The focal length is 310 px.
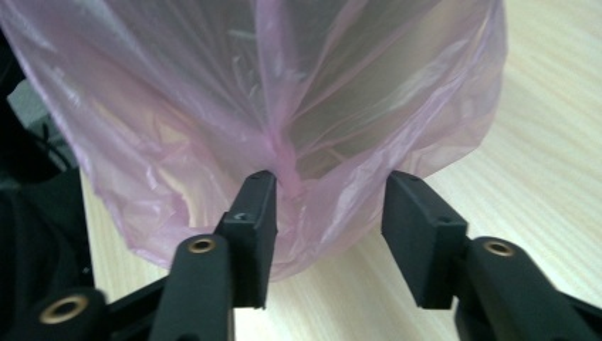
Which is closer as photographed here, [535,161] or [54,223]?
[535,161]

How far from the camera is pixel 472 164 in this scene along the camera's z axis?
0.788 ft

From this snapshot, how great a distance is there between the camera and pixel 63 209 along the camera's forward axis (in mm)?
383

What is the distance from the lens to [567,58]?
0.277 m

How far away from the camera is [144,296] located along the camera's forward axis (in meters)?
0.062

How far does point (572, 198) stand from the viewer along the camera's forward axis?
0.711 feet

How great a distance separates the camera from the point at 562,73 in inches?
10.62

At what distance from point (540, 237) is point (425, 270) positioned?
18.7 cm

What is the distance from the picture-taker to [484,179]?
9.17 inches

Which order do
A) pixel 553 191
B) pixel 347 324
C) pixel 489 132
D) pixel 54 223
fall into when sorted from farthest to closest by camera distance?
pixel 54 223, pixel 489 132, pixel 553 191, pixel 347 324

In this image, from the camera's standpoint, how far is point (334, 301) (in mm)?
206

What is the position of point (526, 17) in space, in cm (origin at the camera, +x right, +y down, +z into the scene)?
(22.9, -15.6, 31.0)

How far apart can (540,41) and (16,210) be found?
59.5 cm

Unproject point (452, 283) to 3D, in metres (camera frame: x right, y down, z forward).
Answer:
(0.037, 0.027, 0.074)

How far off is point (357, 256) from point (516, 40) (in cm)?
26.4

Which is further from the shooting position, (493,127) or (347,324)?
(493,127)

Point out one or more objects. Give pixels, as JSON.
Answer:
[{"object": "bag", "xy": [284, 161]}]

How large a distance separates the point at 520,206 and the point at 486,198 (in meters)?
0.022
